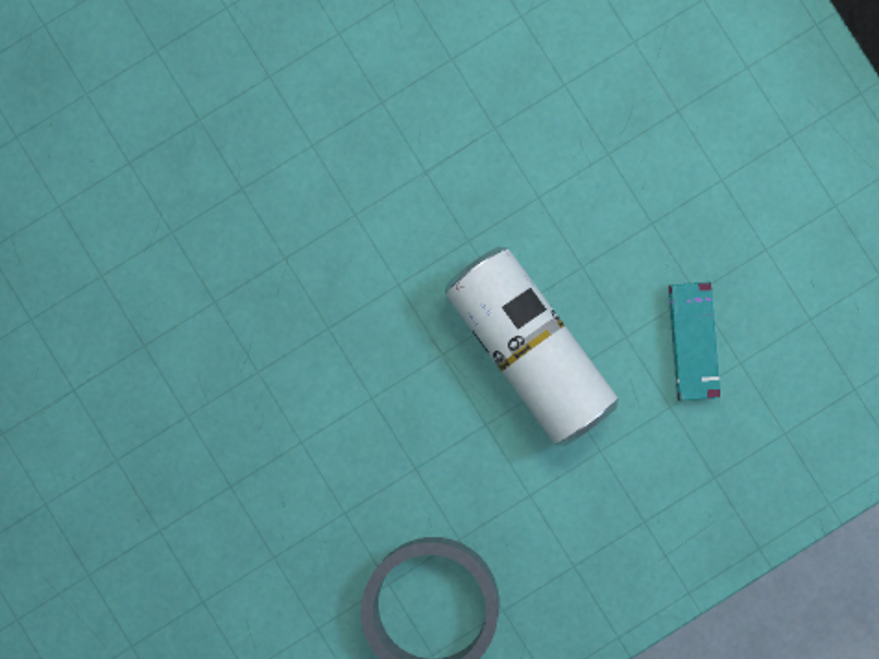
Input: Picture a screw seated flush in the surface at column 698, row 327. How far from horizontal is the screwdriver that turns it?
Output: About 90 deg.
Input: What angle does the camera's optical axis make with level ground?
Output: About 84 deg.
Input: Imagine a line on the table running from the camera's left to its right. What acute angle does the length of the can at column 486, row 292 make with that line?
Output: About 54 deg.
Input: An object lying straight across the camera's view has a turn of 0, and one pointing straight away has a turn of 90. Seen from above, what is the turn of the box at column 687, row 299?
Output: About 86 deg.
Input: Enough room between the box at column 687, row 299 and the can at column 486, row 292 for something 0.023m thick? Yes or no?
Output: Yes.
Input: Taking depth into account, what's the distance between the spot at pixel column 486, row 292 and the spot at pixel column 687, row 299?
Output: About 0.142m.
